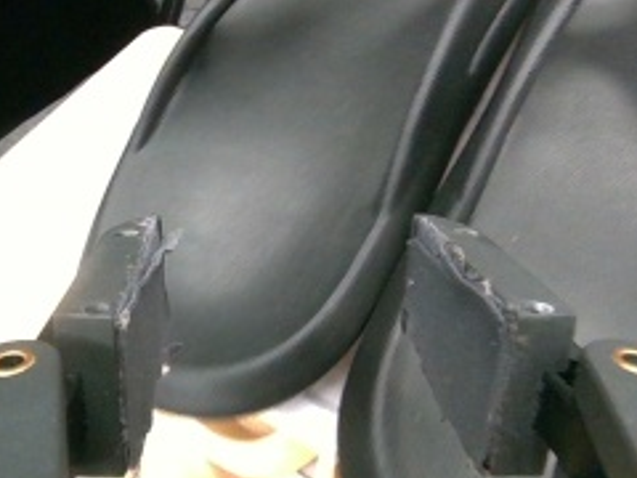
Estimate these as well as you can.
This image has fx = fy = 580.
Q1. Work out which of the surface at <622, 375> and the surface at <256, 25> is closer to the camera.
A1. The surface at <622, 375>.

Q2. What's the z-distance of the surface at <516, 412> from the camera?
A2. Approximately 7.8 cm.

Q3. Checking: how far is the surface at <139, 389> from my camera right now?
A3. Approximately 7.7 cm.

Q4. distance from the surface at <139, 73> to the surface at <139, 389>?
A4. Approximately 46.7 cm.

